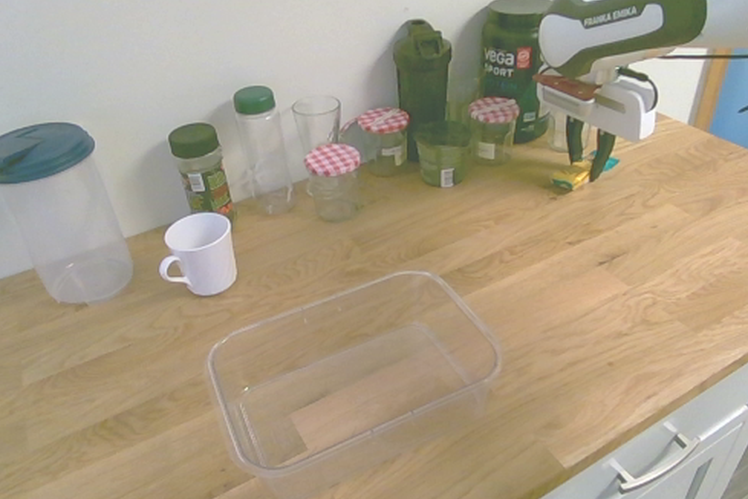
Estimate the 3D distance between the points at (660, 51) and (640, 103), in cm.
9.8
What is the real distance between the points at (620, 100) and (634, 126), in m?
0.042
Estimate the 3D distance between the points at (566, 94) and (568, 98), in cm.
0.7
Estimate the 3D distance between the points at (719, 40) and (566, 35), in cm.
18.2
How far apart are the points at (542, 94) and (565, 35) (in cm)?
27.2
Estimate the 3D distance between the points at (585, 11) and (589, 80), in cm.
19.7
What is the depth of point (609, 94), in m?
0.850
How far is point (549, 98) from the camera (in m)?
0.954
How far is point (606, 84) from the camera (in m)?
0.848
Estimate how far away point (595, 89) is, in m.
0.860
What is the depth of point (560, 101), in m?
0.937
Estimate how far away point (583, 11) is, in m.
0.664
